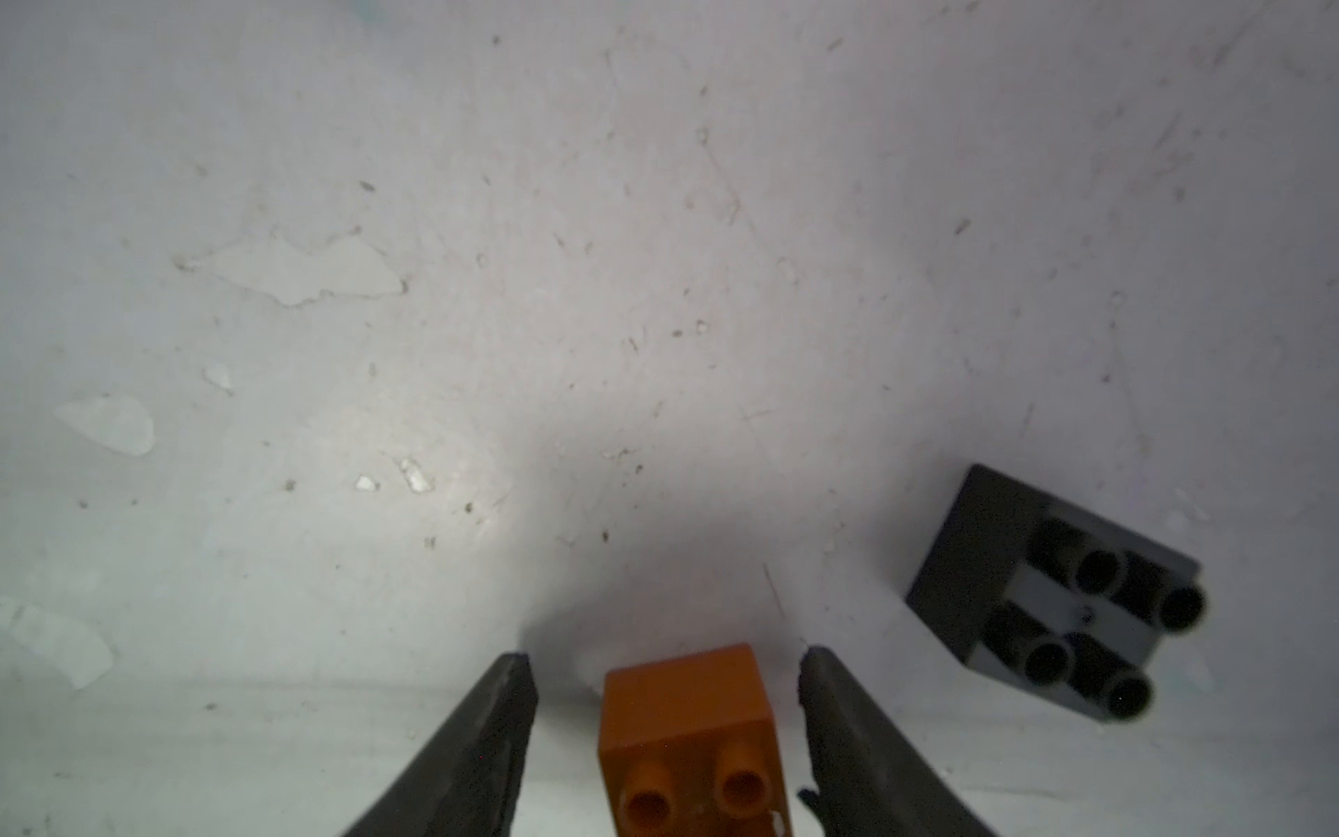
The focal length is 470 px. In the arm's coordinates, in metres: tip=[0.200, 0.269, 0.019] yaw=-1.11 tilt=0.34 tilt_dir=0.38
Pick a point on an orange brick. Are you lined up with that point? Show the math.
Orange brick: at (688, 723)
Spot straight below the gripper: (663, 677)
Offset right in the picture ≈ 0.004 m
Offset up in the picture ≈ 0.000 m
Picture right, in the arm's axes = (cos(yaw), sin(yaw)) = (cos(-1.11), sin(-1.11)) = (0.445, -0.896)
Picture up, in the arm's axes = (-sin(yaw), cos(yaw)) = (0.896, 0.445)
Move = offset right × picture right + offset up × picture up = 0.004 × (0.445, -0.896) + 0.000 × (0.896, 0.445) = (0.002, -0.004) m
Target = tip + move = (0.200, 0.269) + (0.002, -0.004) = (0.202, 0.265) m
Length of the move = √(0.002² + (-0.004)²) = 0.004 m
Lined up (within 0.02 m)? 0.004 < 0.02, so yes
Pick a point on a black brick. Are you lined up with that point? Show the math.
Black brick: at (1044, 594)
Spot straight below the gripper: (663, 677)
Offset right in the picture ≈ 0.063 m
Offset up in the picture ≈ 0.024 m
Picture right, in the arm's axes = (cos(yaw), sin(yaw)) = (cos(-1.11), sin(-1.11)) = (0.445, -0.896)
Picture up, in the arm's axes = (-sin(yaw), cos(yaw)) = (0.896, 0.445)
Move = offset right × picture right + offset up × picture up = 0.063 × (0.445, -0.896) + 0.024 × (0.896, 0.445) = (0.050, -0.046) m
Target = tip + move = (0.200, 0.269) + (0.050, -0.046) = (0.250, 0.223) m
Length of the move = √(0.050² + (-0.046)²) = 0.068 m
Lined up (within 0.02 m)? 0.068 ≥ 0.02, so no
